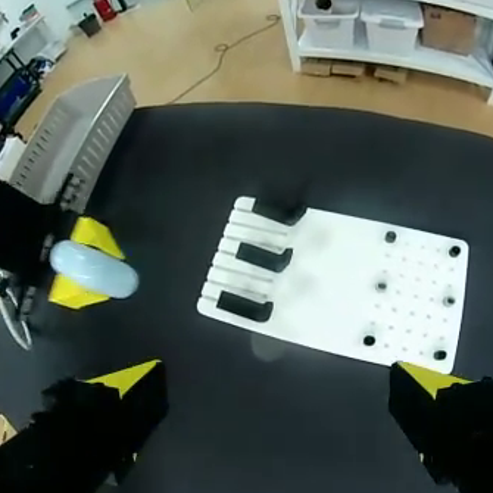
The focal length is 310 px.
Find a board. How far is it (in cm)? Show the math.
Pixel: (337, 290)
Opposite edges: (321, 351), (349, 217)
Size in the image = √((349 − 321)² + (351 − 217)²) = 137 px
Actual size ≈ 15.8 cm
Distance from the camera = focal length × actual size / size in the image = 310 × 15.8 / 137 = 35.8 cm
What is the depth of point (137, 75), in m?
1.89
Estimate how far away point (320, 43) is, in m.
1.38
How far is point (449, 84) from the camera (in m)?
1.40
